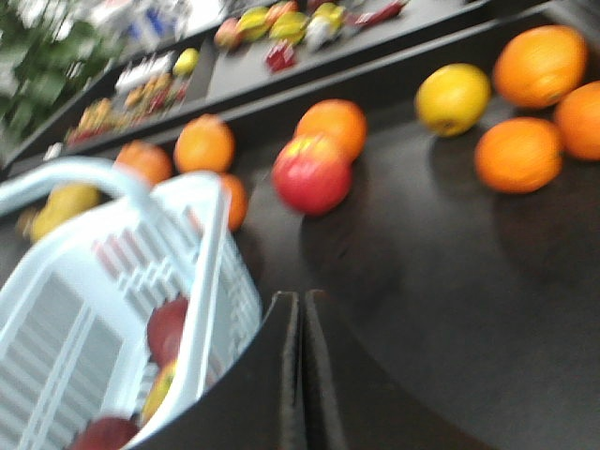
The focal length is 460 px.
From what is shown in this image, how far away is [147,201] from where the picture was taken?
1.004 feet

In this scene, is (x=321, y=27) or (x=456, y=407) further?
(x=321, y=27)

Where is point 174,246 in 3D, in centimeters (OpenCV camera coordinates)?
(-12.4, 3.3, 46.8)

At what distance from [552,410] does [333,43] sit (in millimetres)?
985

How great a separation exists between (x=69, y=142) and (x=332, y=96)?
2.688ft

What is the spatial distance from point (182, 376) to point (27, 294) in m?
0.24

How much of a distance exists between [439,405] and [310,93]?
1.769 feet

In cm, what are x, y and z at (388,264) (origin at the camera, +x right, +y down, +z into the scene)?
(9.2, 5.3, 47.7)

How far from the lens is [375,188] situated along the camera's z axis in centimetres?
59.2

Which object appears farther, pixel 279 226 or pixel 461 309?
pixel 279 226

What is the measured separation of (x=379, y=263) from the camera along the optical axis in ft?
1.58

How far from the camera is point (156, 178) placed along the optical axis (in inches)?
30.71

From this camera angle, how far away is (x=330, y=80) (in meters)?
0.75

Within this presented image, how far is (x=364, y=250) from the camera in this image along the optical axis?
1.664 feet

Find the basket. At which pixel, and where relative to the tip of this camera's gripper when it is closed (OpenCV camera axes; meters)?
[122, 280], offset (-0.182, 0.040, 0.365)

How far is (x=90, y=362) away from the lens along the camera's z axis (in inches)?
17.75

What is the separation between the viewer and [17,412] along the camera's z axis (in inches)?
14.33

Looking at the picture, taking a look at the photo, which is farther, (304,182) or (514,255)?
(304,182)
